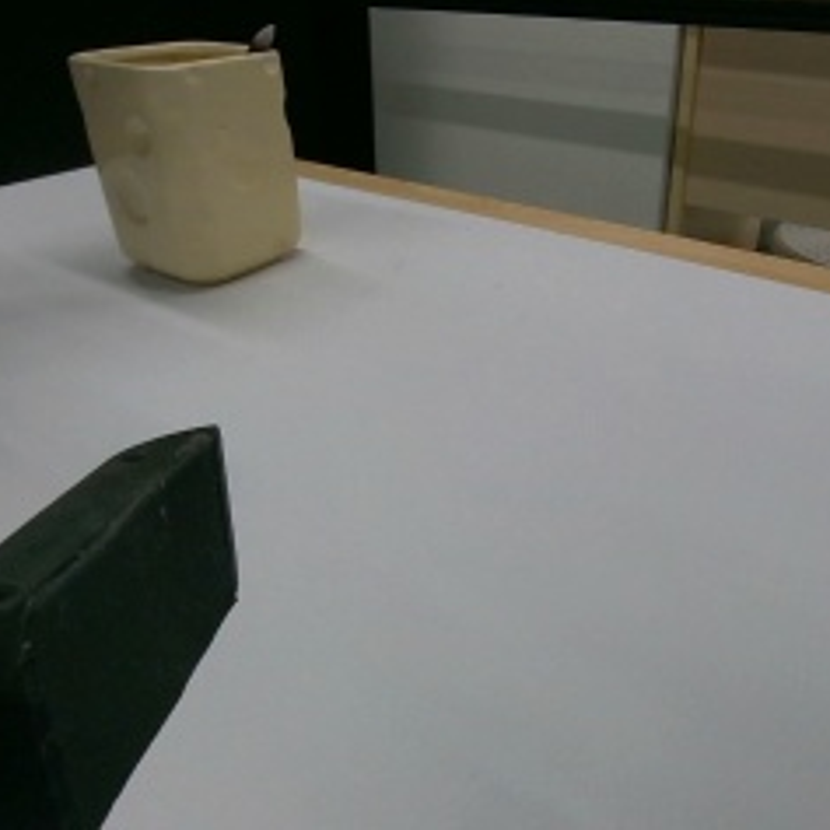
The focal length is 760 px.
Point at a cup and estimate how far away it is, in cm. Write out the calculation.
Location: (180, 99)
Opposite edges: (99, 174), (293, 147)
Size in pixels = sqrt((293 - 99)**2 + (174 - 147)**2) = 196 px
True size ~ 9.9 cm
Depth = focal length * true size / size in pixels = 760 * 9.9 / 196 = 38.4 cm
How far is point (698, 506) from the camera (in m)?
0.25
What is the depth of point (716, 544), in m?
0.23
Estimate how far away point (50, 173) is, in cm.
93.7
